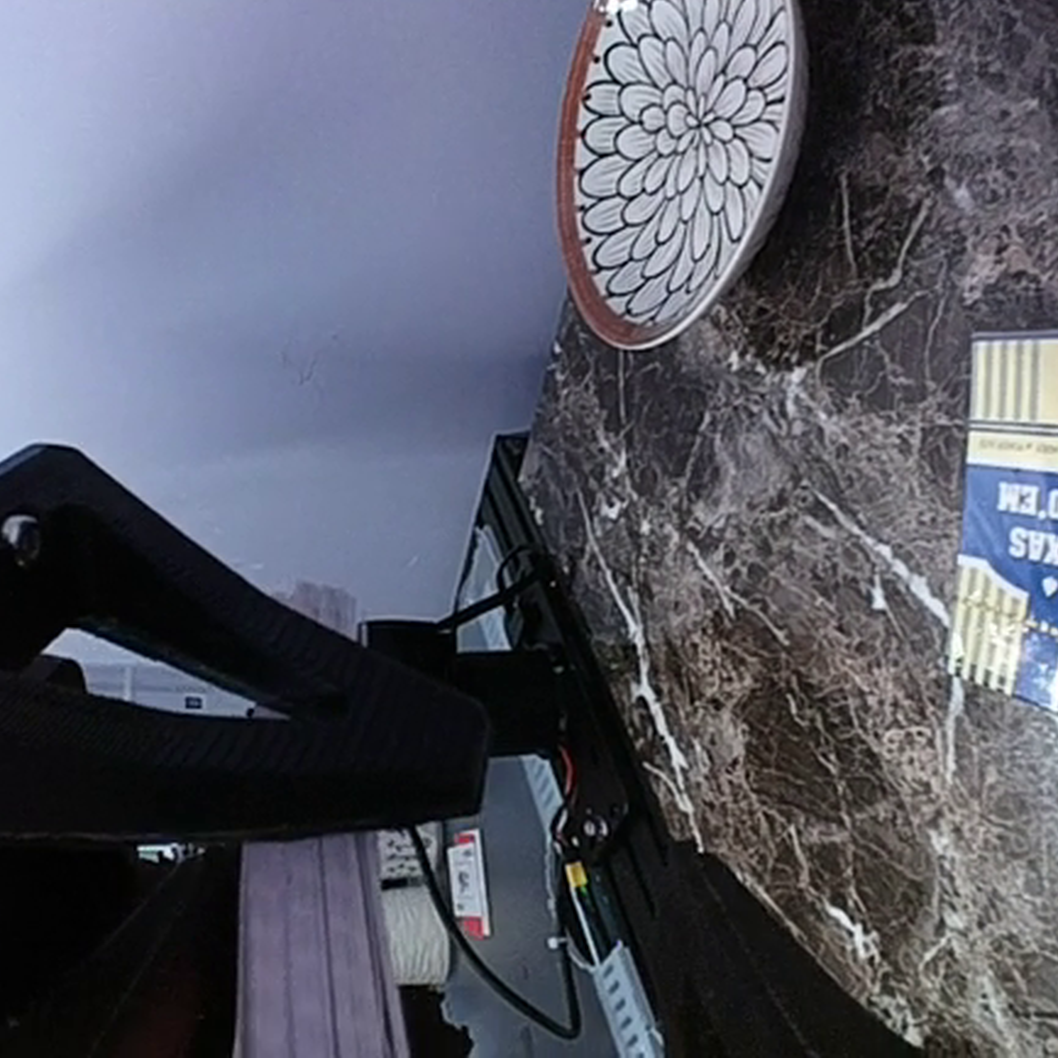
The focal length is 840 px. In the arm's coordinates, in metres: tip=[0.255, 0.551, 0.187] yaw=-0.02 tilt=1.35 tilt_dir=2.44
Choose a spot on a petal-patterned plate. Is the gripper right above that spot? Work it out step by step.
Petal-patterned plate: at (682, 106)
Where the gripper would land: (449, 897)
Error right in the image: about -0.165 m (measured parallel to the ground, though from here the point appears right of the landing spot)
Error up in the image: about 0.267 m
Image right, in the arm's axes = (cos(yaw), sin(yaw)) = (cos(-0.02), sin(-0.02)) = (1.000, -0.020)
Image up, in the arm's axes = (-sin(yaw), cos(yaw)) = (0.020, 1.000)
Move = error right * image right + error up * image up = -0.165 * (1.000, -0.020) + 0.267 * (0.020, 1.000) = (-0.160, 0.270) m
New position = tip + move = (0.255, 0.551) + (-0.160, 0.270) = (0.095, 0.821) m
Length of the move = sqrt((-0.160)^2 + 0.270^2) = 0.314 m
Lined up (within 0.02 m)? 0.314 >= 0.02, so no
